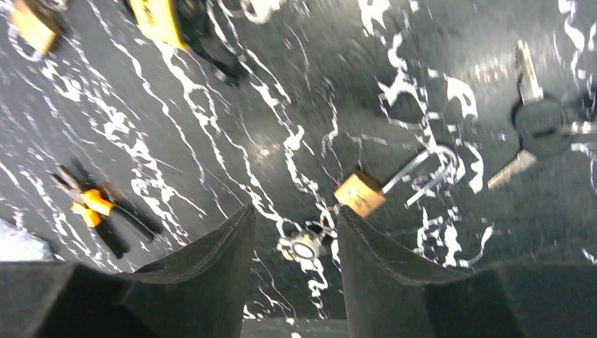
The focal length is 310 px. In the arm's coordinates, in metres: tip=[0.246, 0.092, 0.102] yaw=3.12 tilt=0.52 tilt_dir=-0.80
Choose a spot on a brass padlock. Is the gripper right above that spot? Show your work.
Brass padlock: at (360, 193)
Going straight down, the gripper lands at: (332, 139)
Error right in the picture ≈ 0.026 m
Error up in the picture ≈ -0.034 m
Picture right, in the arm's axes = (cos(yaw), sin(yaw)) = (cos(3.12), sin(3.12)) = (-1.000, 0.022)
Picture up, in the arm's axes = (-sin(yaw), cos(yaw)) = (-0.022, -1.000)
Move = error right * picture right + error up * picture up = 0.026 * (-1.000, 0.022) + (-0.034) * (-0.022, -1.000) = (-0.025, 0.035) m
Goal = tip + move = (0.246, 0.092) + (-0.025, 0.035) = (0.221, 0.127) m
Length of the move = sqrt((-0.025)^2 + 0.035^2) = 0.043 m
Lined up (within 0.02 m)? 0.043 >= 0.02, so no
